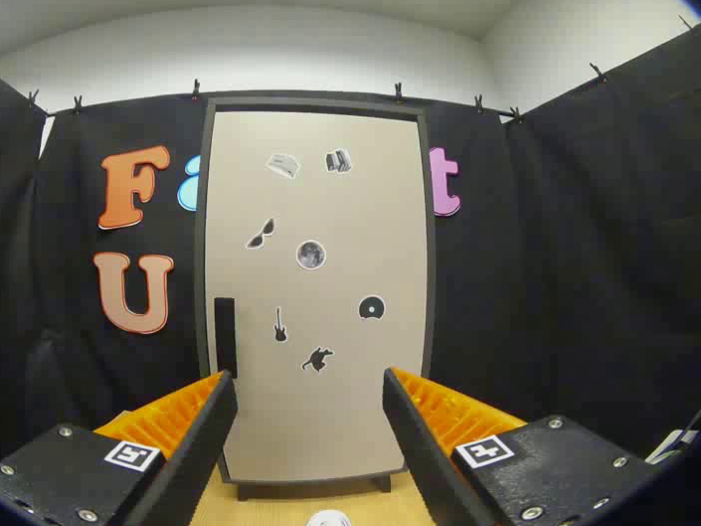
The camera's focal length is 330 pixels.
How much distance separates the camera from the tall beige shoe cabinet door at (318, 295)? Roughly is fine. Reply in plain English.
Around 47 cm.

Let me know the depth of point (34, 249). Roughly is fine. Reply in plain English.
That's 73 cm.

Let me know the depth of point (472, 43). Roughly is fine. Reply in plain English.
Estimated at 147 cm.

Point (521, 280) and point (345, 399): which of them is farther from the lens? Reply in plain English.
That would be point (521, 280).

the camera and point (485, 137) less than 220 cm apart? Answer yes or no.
yes

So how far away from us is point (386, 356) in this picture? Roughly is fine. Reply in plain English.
Somewhere near 49 cm.

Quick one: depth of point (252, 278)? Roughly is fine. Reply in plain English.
Somewhere near 45 cm.

